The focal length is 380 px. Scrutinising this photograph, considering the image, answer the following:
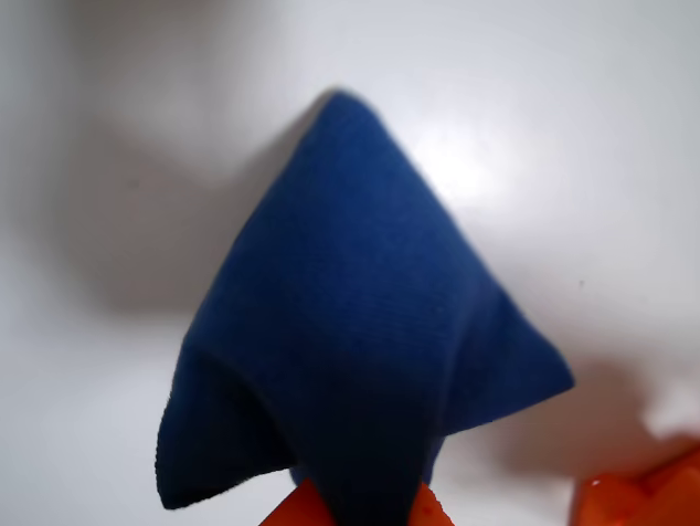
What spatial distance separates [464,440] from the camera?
0.420ft

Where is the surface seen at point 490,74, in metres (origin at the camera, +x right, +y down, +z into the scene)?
(0.031, -0.042, 0.087)

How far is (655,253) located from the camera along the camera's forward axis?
0.336ft

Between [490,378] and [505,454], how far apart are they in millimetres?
35

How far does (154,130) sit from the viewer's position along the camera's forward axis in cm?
9.5

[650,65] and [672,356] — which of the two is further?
[672,356]

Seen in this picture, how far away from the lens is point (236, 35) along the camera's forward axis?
0.283 feet

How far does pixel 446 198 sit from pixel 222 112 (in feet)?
0.19

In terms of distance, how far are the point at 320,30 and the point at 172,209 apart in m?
0.06

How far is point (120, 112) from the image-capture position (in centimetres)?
9.3

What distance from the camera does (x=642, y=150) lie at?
0.09 m

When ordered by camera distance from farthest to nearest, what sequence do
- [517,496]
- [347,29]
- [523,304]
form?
[517,496]
[523,304]
[347,29]

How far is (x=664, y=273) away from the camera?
10.5 centimetres

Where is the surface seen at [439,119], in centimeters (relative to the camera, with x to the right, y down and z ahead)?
(2.1, -3.3, 9.0)

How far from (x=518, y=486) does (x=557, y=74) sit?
0.432 ft

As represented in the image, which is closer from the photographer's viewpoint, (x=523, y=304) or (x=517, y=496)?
(x=523, y=304)

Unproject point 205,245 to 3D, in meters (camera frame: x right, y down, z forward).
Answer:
(-0.040, -0.005, 0.106)

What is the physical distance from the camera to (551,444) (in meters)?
0.13

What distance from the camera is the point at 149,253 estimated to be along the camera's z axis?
0.352 feet

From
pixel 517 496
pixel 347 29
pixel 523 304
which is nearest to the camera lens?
pixel 347 29

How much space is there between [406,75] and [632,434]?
13.4cm
